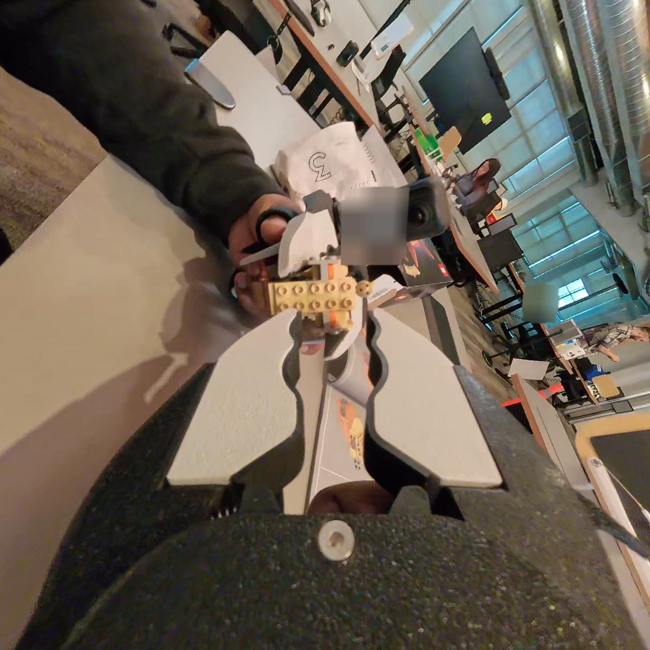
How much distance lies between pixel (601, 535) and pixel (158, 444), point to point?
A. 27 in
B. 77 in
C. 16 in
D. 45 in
B.
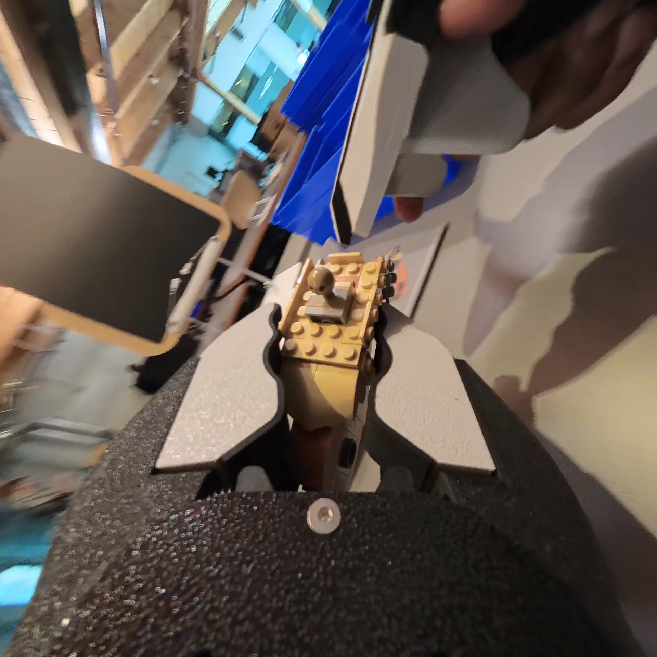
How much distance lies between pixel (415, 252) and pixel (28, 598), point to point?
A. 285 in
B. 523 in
A.
